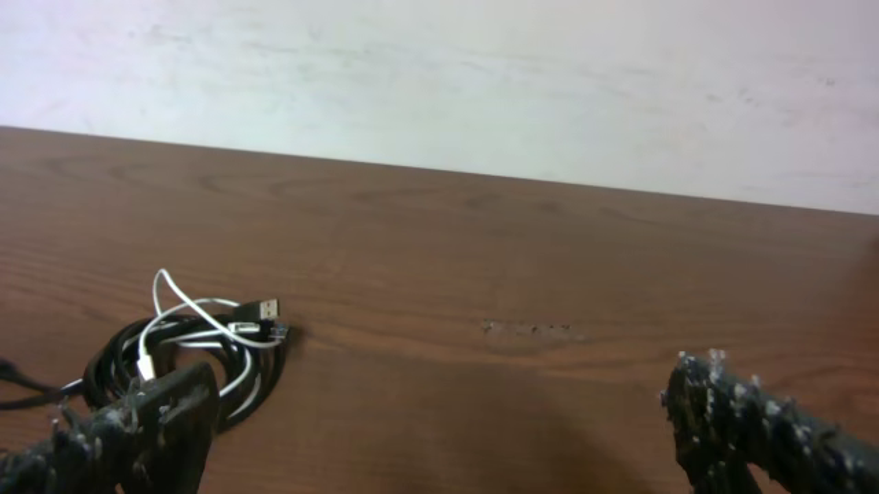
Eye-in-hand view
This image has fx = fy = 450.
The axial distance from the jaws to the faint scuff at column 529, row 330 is 22.1 cm.
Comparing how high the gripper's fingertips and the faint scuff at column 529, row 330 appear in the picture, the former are lower.
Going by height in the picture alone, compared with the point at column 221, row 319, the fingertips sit lower.
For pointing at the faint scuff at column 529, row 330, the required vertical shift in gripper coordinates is down.
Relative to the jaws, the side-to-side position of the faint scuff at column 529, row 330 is 7.3 cm to the right.
